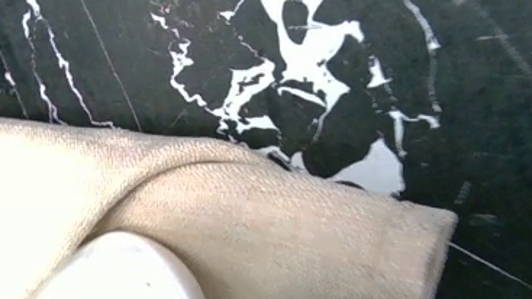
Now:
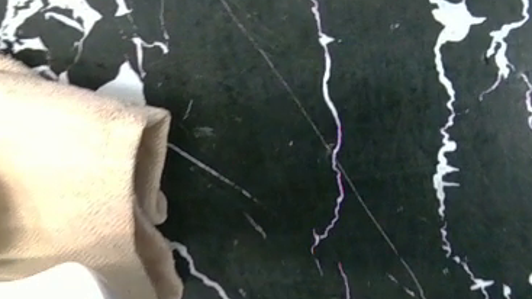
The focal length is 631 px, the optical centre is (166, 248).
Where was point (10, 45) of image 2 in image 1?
[234, 125]
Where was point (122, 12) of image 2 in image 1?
[377, 82]
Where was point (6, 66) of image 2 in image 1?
[237, 154]
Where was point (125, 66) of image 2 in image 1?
[378, 144]
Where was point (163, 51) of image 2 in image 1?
[431, 125]
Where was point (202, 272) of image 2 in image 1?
out of view
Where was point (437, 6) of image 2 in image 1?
out of view
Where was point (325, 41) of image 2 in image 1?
out of view
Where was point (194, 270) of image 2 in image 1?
out of view
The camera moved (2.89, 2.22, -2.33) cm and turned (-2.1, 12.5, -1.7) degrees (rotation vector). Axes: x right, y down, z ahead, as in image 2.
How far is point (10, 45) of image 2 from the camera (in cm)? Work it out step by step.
Same point in image 1: (234, 125)
Lens distortion: small
Without the rotation = (234, 125) rotated by (2.1, -12.5, 1.7) degrees = (100, 101)
Parallax in x = 100 - 10 = 90 px
Pixels from centre = 100 - 166 = -66 px
Depth = (focal length * move right - pixels from centre * move ahead) / parallax = (631 * 2.89 - (-66) * (-2.33)) / 90 = (1823.59 - 153.78) / 90 = 1669.81 / 90 = 18.6 cm
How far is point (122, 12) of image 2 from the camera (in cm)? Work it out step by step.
Same point in image 1: (377, 82)
Lens distortion: small
Without the rotation = (377, 82) rotated by (2.1, -12.5, 1.7) degrees = (238, 70)
Parallax in x = 238 - 122 = 116 px
Pixels from centre = 238 - 166 = 72 px
Depth = (focal length * move right - pixels from centre * move ahead) / parallax = (631 * 2.89 - 72 * (-2.33)) / 116 = (1823.59 - (-167.76)) / 116 = 1991.35 / 116 = 17.2 cm
